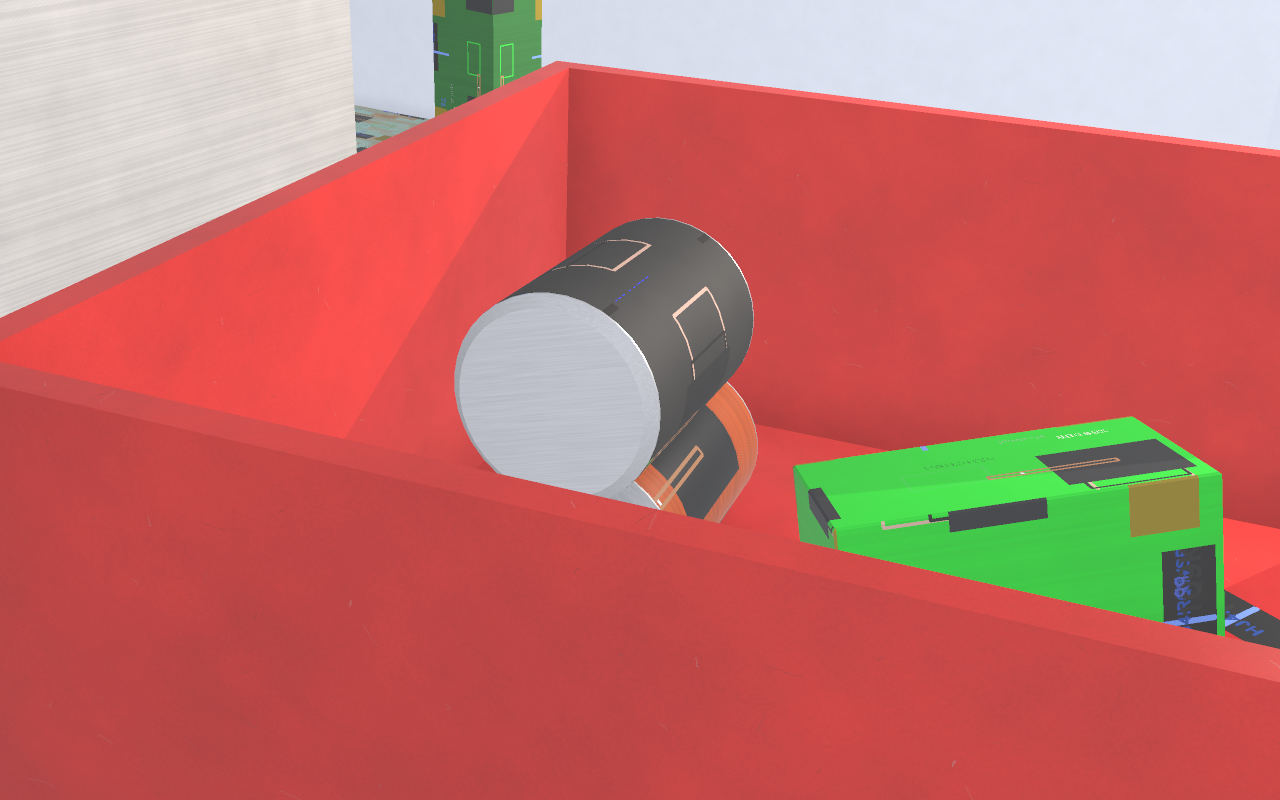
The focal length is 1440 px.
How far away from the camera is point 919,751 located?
29.5 centimetres

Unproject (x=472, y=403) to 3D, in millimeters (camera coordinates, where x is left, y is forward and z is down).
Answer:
(56, 481, 1)

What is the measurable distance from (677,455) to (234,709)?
8.90 inches

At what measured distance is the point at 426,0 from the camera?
185.03 inches

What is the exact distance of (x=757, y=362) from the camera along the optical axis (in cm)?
71.2

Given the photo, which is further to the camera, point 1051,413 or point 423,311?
point 1051,413

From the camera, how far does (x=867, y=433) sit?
70.5cm

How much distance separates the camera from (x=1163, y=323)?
2.073ft

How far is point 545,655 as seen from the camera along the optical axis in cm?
32.1

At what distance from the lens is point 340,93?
1.08 m

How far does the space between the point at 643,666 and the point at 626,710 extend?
0.53 inches

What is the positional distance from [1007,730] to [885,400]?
41.7 centimetres

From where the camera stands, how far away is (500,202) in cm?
64.4

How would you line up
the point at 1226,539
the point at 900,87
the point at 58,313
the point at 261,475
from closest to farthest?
the point at 261,475
the point at 58,313
the point at 1226,539
the point at 900,87

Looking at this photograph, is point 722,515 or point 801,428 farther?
point 801,428

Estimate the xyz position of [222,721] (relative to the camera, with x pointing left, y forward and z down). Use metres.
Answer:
(0.107, 0.370, 0.082)

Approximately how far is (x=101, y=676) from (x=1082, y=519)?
0.31m

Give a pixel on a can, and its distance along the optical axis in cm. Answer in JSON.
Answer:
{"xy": [604, 357], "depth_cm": 45.7}
